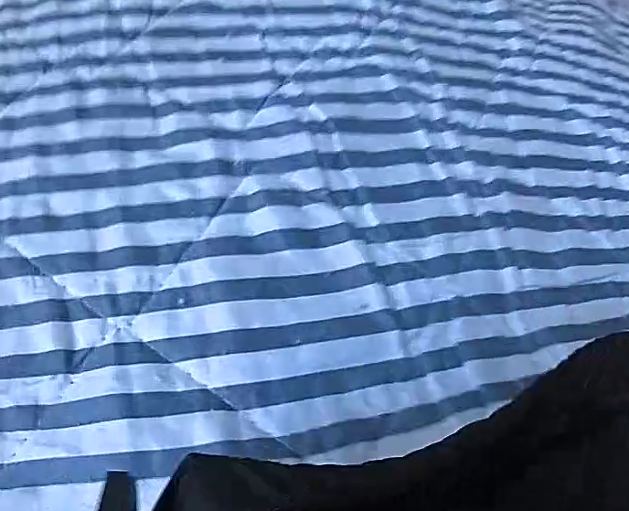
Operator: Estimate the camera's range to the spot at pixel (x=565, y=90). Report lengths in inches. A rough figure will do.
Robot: 15 inches
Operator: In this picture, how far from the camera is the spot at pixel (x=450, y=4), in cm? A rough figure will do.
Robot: 41 centimeters
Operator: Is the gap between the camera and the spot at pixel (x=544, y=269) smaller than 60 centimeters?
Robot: yes
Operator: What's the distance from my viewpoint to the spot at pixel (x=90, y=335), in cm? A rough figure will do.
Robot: 20 centimeters
